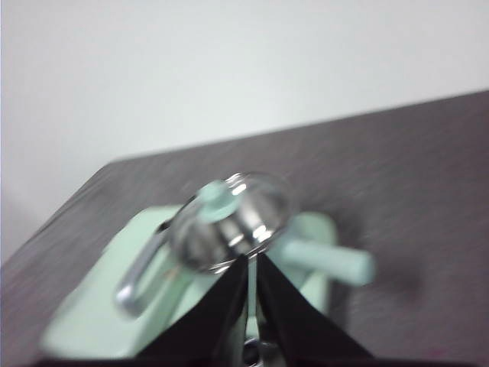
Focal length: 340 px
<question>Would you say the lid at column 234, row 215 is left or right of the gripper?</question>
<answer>left</answer>
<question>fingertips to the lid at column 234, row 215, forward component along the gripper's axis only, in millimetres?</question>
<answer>234</answer>
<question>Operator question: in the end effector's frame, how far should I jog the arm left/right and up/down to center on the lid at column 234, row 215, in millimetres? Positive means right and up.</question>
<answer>-18, -99</answer>
